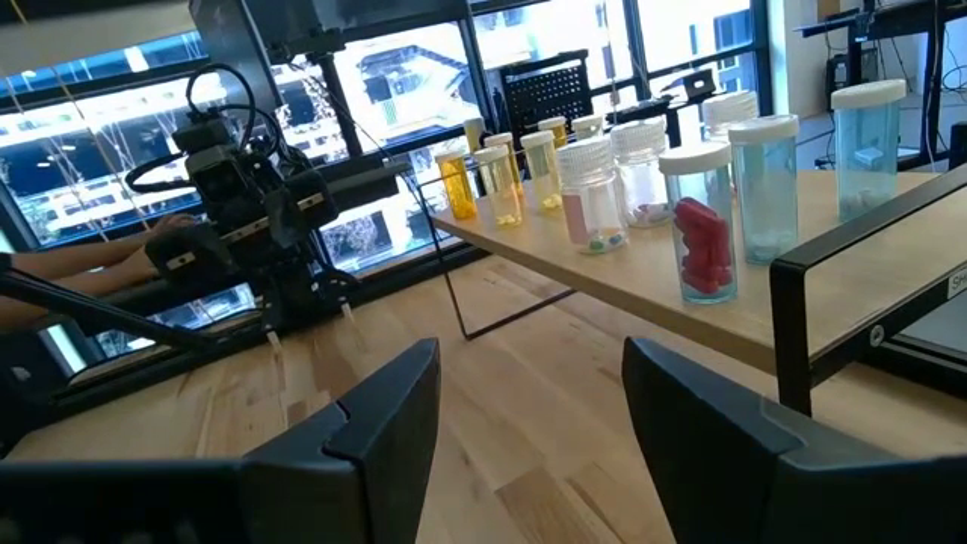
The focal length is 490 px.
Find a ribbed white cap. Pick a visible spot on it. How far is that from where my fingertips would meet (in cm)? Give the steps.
Where the fingertips would meet: at (541, 356), depth ≈ 10.9 cm
Ribbed white cap: at (585, 159), depth ≈ 27.1 cm
Ahead = object depth - fingertip depth = 27.1 - 10.9 = 16.2 cm
Right of the fingertips ≈ 4.0 cm
Down from the fingertips ≈ -8.1 cm
Distance = sqrt(ahead^2 + right^2 + down^2) = sqrt(16.2^2 + 4.0^2 + (-8.1)^2) = 18.5 cm
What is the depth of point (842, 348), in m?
0.157
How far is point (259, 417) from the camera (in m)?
0.499
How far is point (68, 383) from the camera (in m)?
0.680
